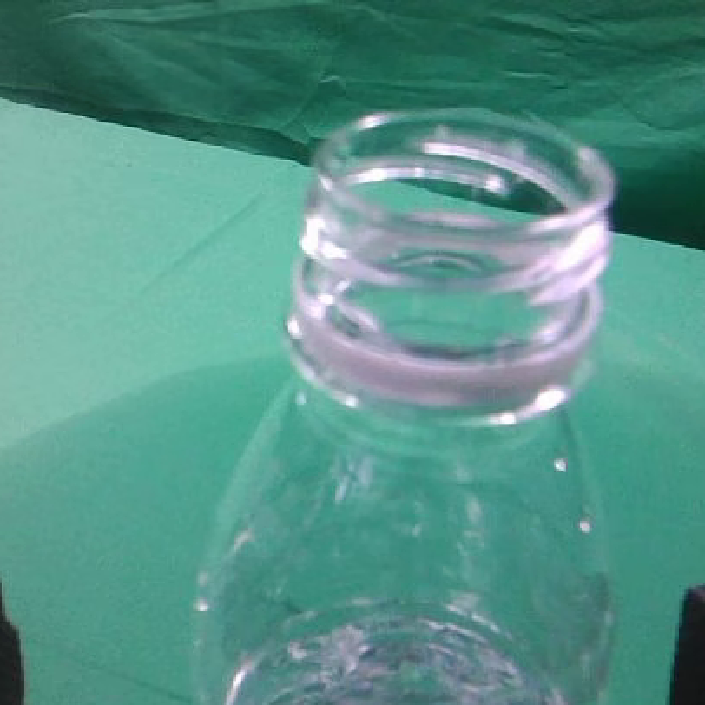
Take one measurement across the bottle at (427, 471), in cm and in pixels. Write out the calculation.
Actual span ≈ 12.6 cm
Edges: (237, 470), (583, 472)
Span in pixels = √((583 - 237)² + (472 - 470)²) = 346 px
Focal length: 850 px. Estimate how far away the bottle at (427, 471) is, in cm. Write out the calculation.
Depth = focal length × actual span / span in pixels = 850 × 12.6 / 346 = 31.0 cm
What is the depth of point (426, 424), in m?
0.333
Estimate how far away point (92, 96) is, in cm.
61.1
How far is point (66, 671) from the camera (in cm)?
24.2
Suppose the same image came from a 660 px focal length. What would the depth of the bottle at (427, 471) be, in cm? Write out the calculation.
Depth = focal length × actual span / span in pixels = 660 × 12.6 / 346 = 24.0 cm
